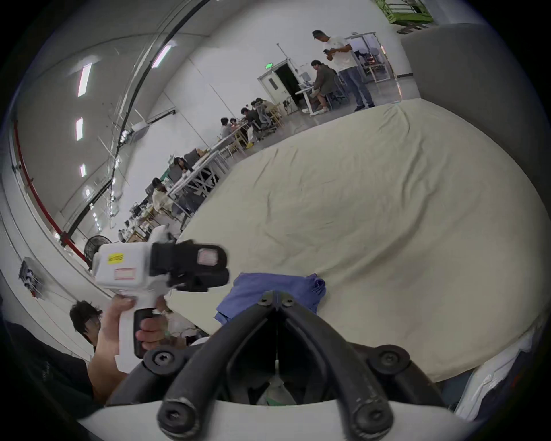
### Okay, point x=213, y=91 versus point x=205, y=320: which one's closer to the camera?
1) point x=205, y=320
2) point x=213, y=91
1

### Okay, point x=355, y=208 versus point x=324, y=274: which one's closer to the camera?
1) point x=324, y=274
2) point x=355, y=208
1

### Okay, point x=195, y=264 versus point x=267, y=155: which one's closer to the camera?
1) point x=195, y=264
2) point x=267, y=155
1

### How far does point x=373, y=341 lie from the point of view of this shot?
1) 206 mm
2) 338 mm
1

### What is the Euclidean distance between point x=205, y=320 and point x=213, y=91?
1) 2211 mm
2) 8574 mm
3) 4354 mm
2

